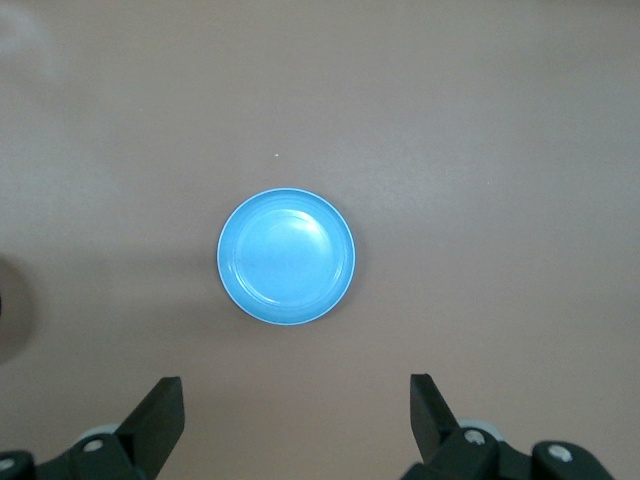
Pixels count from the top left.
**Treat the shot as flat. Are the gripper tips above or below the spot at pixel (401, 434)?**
Above.

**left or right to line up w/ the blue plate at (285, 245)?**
Left.

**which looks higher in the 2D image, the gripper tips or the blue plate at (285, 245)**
The blue plate at (285, 245).

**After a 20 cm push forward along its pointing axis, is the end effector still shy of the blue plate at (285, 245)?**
Yes.

